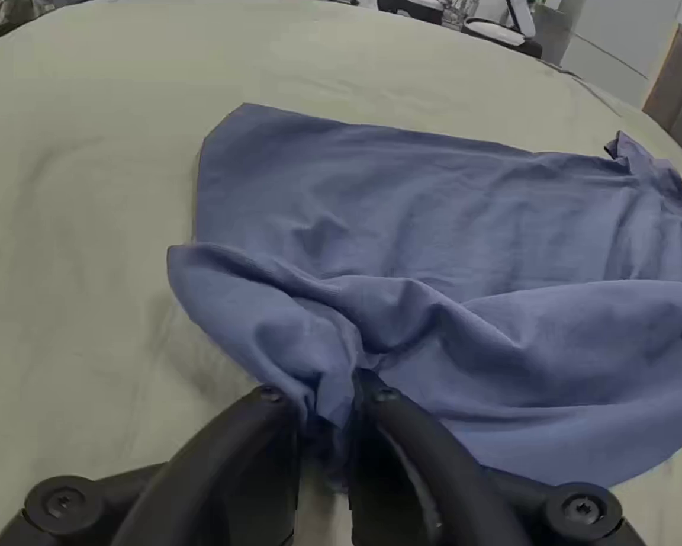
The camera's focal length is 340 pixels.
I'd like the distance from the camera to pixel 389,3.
260.6 centimetres.

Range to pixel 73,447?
8.8 centimetres.

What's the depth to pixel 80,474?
8.4 centimetres.

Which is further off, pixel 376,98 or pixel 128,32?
Pixel 128,32.

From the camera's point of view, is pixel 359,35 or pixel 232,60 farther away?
Pixel 359,35.

